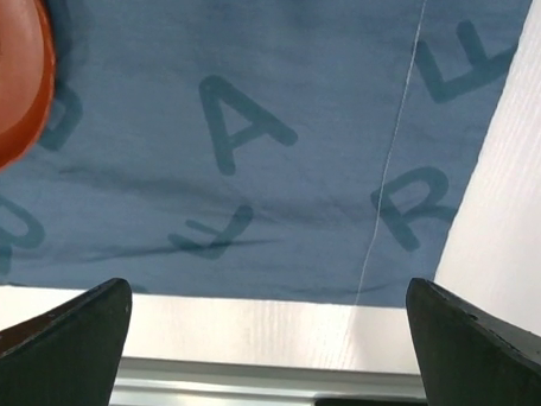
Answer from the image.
Prompt: Quick one: depth of point (13, 51)?
Response: ~9.2 in

Prompt: Please tell me the depth of point (504, 182) as seen from the camera.
Response: ~10.9 in

Prompt: Point (314, 116) is how far from the camera?
Response: ~10.0 in

Prompt: Is point (236, 55) further away from the camera than point (8, 365)? Answer yes or no.
Response: yes

